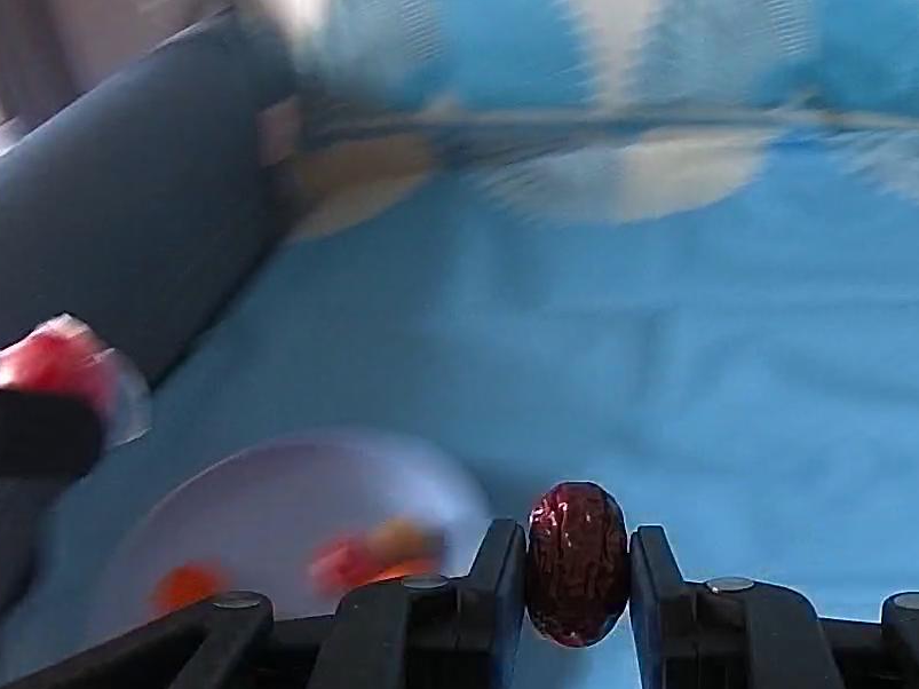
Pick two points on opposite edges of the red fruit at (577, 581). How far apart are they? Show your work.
Actual size ≈ 2.5 cm
Edges: (577, 483), (577, 646)
Apparent size = 646 − 483 = 163 px
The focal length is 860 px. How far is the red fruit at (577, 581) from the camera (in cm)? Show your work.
Distance from the camera = focal length × actual size ÷ apparent size = 860 × 2.5 ÷ 163 = 13.2 cm
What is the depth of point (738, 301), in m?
0.539
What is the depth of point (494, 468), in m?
0.457
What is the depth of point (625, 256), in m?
0.596
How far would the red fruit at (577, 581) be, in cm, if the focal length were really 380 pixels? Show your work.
Distance from the camera = focal length × actual size ÷ apparent size = 380 × 2.5 ÷ 163 = 5.8 cm
